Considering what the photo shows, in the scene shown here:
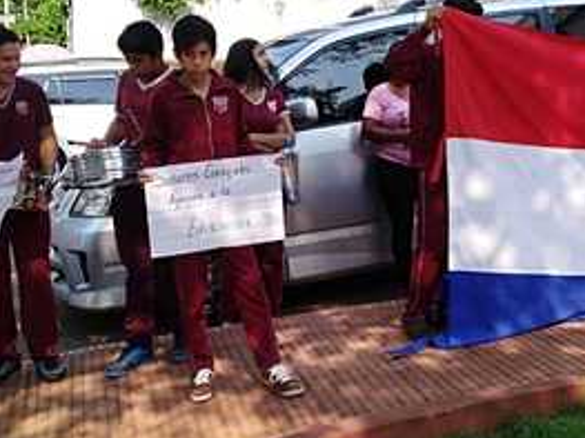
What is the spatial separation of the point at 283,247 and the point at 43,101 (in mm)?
1708

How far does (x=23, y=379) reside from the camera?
563cm

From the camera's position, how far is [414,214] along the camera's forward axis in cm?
621

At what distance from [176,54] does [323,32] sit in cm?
244

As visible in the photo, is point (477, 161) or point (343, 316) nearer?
point (477, 161)

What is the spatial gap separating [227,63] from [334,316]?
1.67m

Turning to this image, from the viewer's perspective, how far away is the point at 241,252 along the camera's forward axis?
4937mm

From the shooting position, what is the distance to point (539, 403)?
14.0 feet

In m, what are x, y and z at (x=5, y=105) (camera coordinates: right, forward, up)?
(-1.42, 5.32, 0.56)

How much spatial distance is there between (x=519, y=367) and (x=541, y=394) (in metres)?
0.71

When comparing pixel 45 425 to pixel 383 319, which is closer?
pixel 45 425

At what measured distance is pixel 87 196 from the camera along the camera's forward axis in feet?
21.9

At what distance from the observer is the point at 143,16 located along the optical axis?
18180 millimetres

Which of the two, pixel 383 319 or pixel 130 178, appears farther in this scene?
pixel 383 319

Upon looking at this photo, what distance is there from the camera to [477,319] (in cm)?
540

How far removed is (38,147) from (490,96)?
232 centimetres

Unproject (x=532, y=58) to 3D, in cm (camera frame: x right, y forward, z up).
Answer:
(127, 542, 85)

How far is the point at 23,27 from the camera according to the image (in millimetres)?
32022

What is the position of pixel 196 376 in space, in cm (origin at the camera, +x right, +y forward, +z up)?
(-45, 503, -75)

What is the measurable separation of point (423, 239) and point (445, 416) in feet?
5.04

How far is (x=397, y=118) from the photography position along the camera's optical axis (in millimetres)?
6188
